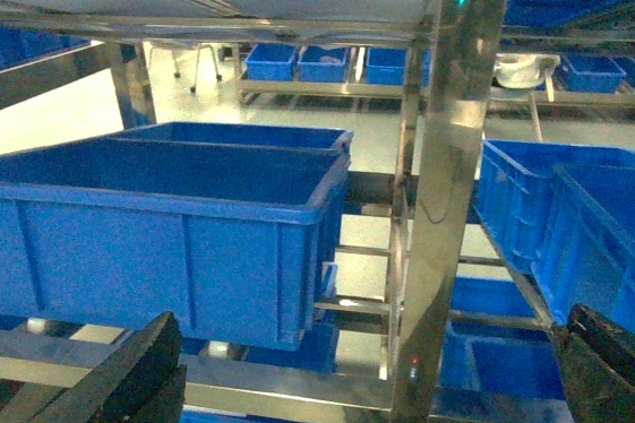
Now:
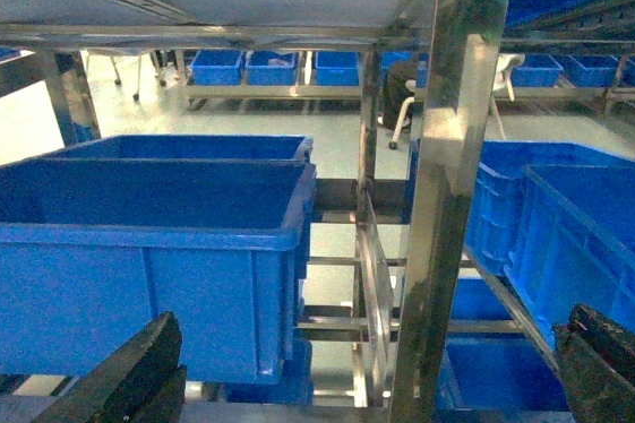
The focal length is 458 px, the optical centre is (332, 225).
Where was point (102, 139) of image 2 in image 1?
[157, 124]
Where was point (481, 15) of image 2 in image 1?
[481, 8]
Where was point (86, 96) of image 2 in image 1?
[145, 85]
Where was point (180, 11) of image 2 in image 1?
[227, 5]
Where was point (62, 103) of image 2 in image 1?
[124, 91]
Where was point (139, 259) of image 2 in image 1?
[179, 225]
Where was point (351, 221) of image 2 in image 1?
[387, 215]
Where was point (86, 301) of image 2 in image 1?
[132, 261]
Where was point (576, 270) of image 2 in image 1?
[592, 265]
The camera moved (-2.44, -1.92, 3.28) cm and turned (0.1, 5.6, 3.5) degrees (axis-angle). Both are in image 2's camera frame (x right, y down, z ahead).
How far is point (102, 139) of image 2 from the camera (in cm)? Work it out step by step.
Same point in image 1: (157, 124)
Lens distortion: small
With the camera's turn undone = (157, 124) rotated by (-0.1, -5.6, -3.5) degrees = (97, 133)
Disparity in y = 133 - 139 = -6 px, too small to triangulate
Estimated depth ≈ 100.4 cm
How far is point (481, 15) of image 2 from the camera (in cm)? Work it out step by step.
Same point in image 1: (481, 8)
Lens distortion: small
With the camera's turn undone = (481, 8) rotated by (-0.1, -5.6, -3.5) degrees = (420, 7)
Disparity in x = 420 - 481 = -61 px
Pixels from centre = 420 - 332 = 88 px
Depth = (focal length * move right - pixels from centre * move ahead) / disparity = (458 * (-2.44) - 88 * 3.28) / (-61) = (-1117.52 - 288.64) / (-61) = -1406.16 / (-61) = 23.1 cm
